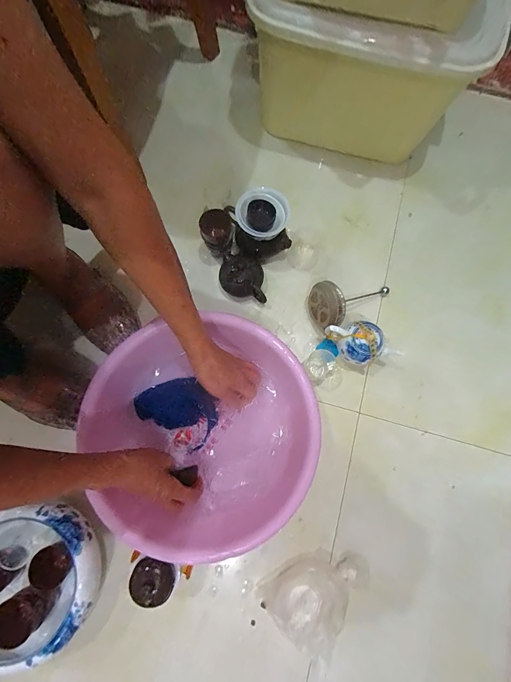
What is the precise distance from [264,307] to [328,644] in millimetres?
534

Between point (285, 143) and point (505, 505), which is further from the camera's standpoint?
point (285, 143)

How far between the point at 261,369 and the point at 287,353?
0.077 m

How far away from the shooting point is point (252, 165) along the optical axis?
0.659 metres

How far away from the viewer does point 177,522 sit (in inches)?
16.92

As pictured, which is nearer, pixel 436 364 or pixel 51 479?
pixel 51 479

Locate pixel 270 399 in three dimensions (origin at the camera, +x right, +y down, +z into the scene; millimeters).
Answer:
(26, 100, 521)

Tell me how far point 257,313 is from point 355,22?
0.450 meters

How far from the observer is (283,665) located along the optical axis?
452 mm

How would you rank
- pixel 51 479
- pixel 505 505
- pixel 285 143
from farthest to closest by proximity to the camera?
pixel 285 143
pixel 505 505
pixel 51 479

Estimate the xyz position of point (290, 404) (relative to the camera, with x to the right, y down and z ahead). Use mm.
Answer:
(58, 105, 508)

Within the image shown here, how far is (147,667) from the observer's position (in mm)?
453

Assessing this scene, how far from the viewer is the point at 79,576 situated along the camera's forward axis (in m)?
0.422

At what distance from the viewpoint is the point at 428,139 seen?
68.5 cm

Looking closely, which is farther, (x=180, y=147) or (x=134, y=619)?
(x=180, y=147)

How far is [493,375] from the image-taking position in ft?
1.812

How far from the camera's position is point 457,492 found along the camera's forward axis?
20.37 inches

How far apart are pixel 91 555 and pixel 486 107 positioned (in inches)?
46.51

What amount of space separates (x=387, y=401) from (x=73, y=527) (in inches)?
21.25

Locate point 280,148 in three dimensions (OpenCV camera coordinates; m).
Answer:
(0.052, -0.407, 0.646)

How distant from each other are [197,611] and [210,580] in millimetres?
42

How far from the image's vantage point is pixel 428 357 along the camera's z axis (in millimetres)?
566

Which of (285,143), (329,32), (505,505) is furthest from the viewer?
(285,143)
